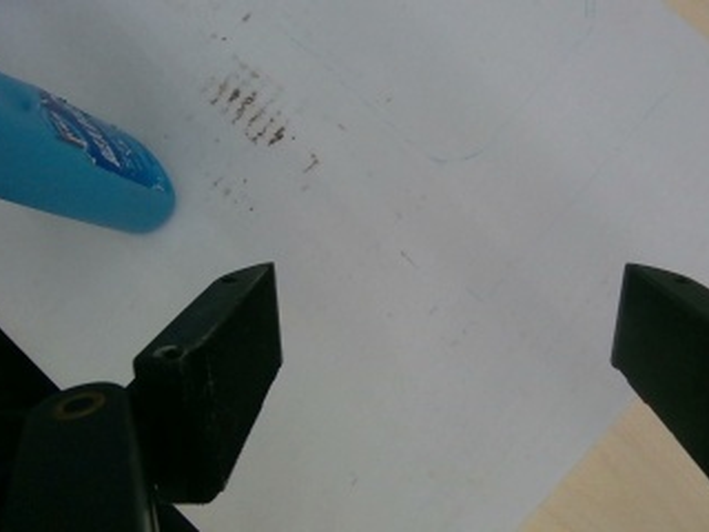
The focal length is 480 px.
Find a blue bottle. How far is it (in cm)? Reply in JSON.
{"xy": [25, 149], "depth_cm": 21.3}
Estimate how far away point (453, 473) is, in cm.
32.8
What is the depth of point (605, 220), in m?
0.339
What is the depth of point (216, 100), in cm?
35.4
